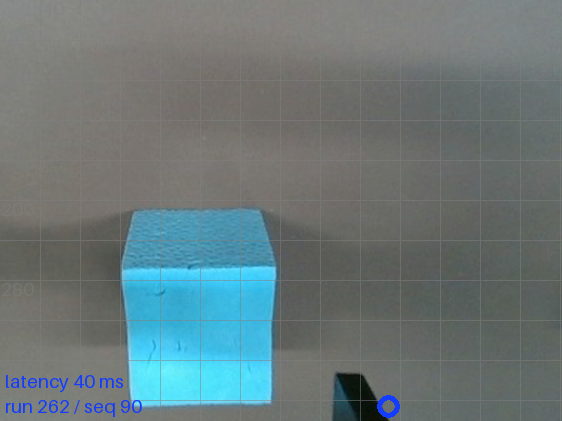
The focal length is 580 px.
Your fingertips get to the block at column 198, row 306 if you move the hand 1 centimeter to the right, 0 centimeters up and 6 centimeters forward.
